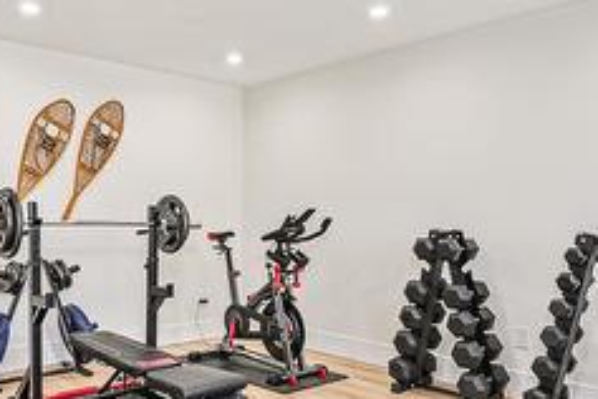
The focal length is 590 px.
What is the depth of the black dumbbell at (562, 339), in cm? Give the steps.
Edge pixels: (538, 334), (580, 341)
Real size ~ 25.5 cm
Size in the image = sqrt((580 - 538)**2 + (341 - 334)**2) = 43 px
Distance = focal length * real size / size in the image = 590 * 25.5 / 43 = 349.9 cm
